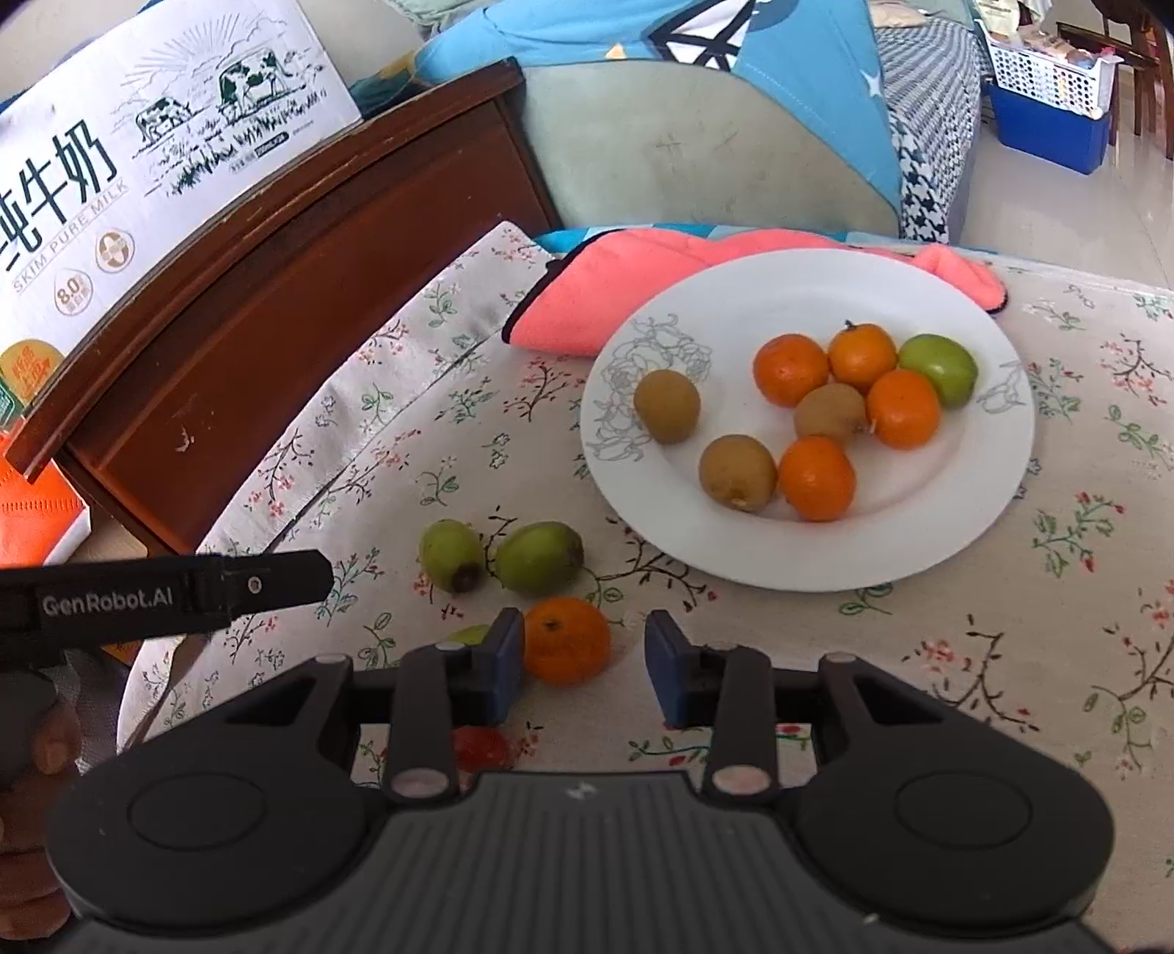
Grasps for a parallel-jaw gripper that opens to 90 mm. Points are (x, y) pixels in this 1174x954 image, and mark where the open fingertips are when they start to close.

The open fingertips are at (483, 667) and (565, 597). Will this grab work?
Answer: No

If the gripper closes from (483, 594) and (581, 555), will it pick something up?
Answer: No

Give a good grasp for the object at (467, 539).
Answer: [[421, 604], [503, 530]]

